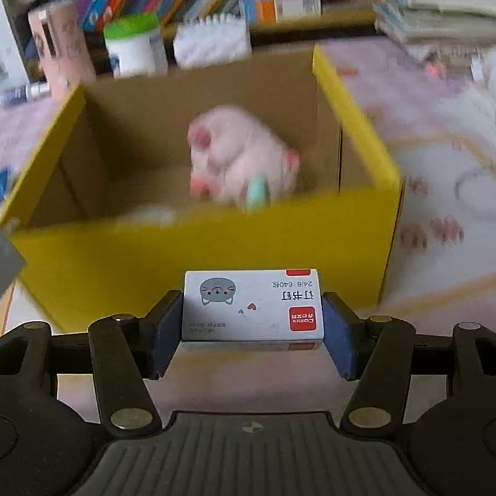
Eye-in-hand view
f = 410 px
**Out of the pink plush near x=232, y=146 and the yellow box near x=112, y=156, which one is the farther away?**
The yellow box, by depth.

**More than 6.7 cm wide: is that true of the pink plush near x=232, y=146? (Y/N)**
Y

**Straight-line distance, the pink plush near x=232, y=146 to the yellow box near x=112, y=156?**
They're about 151 mm apart.

